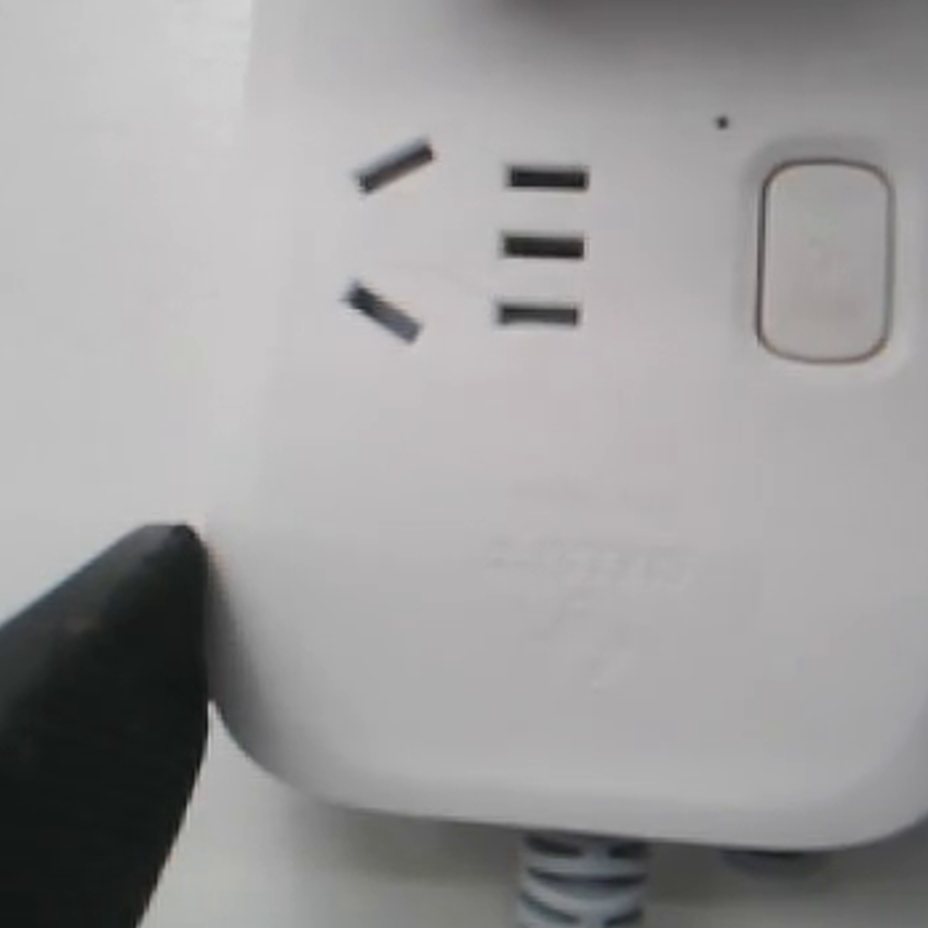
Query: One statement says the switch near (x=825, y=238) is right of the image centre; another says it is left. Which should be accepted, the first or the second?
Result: The first.
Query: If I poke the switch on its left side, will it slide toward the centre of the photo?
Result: No.
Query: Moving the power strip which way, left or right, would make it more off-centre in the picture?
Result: Right.
